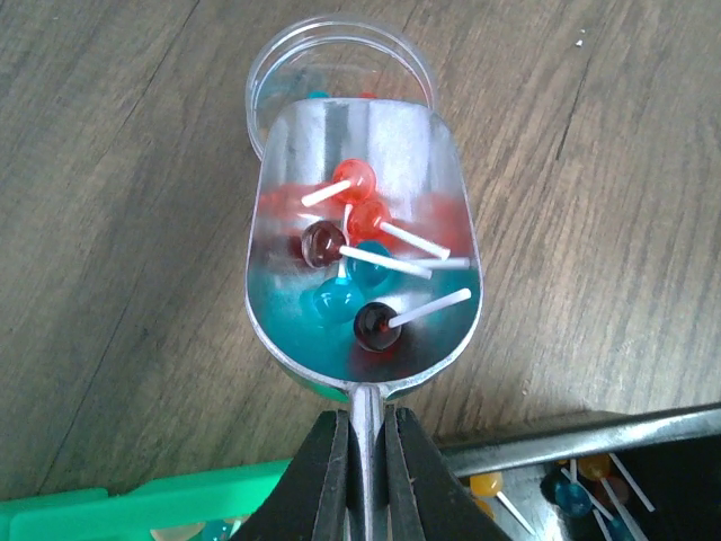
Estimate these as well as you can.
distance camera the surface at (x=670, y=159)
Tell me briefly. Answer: 10.1 inches or so.
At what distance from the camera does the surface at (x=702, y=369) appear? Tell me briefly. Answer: Close to 9.2 inches.
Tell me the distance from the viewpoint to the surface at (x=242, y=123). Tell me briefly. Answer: Its depth is about 9.7 inches.
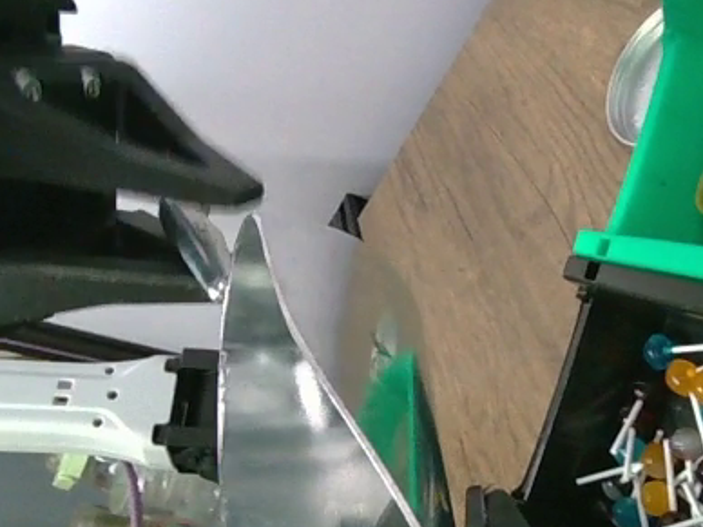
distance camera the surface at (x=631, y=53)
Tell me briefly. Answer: 15.2 inches or so.
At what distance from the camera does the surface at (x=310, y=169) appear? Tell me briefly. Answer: Close to 29.3 inches.
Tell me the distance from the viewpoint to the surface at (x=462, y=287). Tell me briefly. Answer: Its depth is about 19.3 inches.
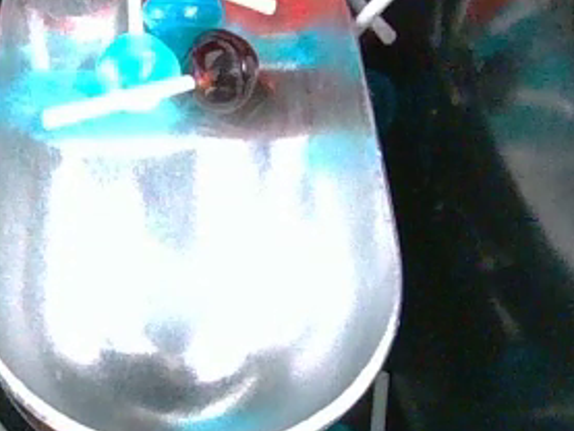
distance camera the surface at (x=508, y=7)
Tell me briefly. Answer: 4.2 inches or so.
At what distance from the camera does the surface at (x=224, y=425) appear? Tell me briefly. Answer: Close to 3.8 inches.
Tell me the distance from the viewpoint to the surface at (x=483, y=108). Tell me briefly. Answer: Its depth is about 4.5 inches.
